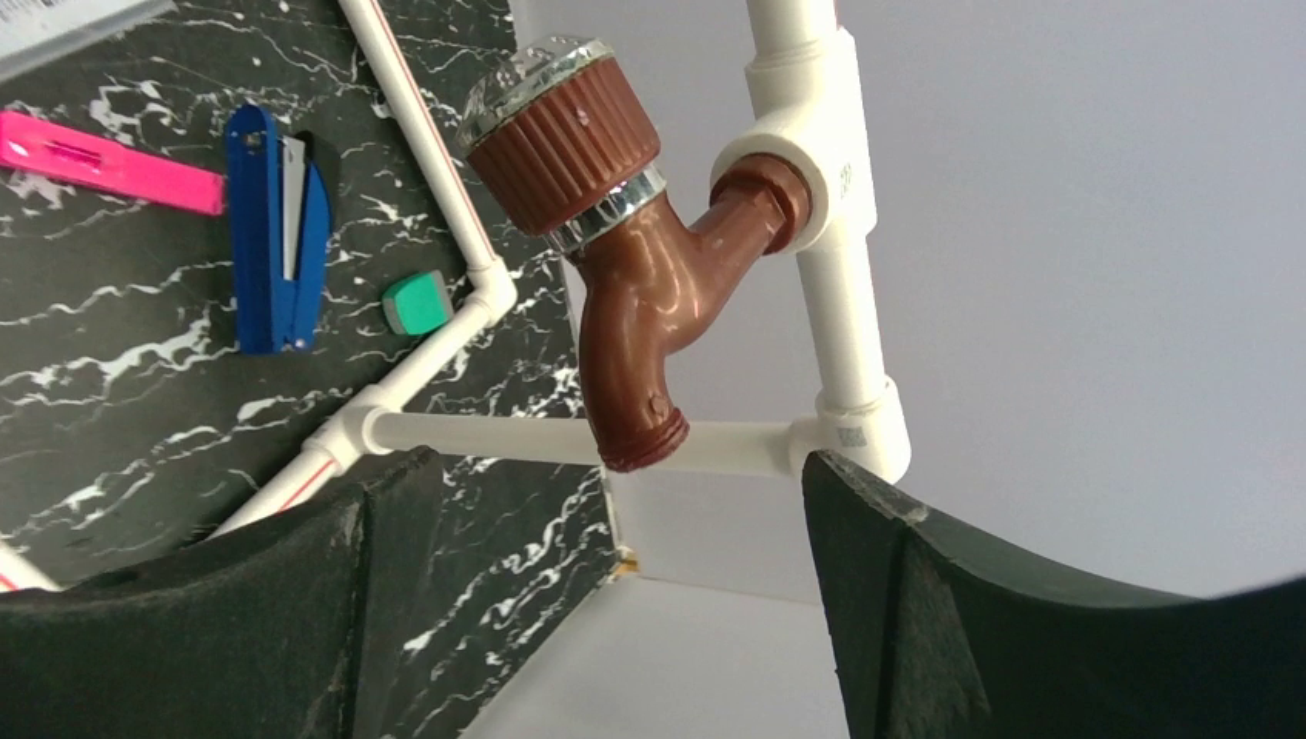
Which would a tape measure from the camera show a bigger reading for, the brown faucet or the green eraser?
The green eraser.

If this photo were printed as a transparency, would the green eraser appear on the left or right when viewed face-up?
Left.

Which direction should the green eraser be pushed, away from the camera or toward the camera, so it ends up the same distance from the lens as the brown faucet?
Toward the camera.

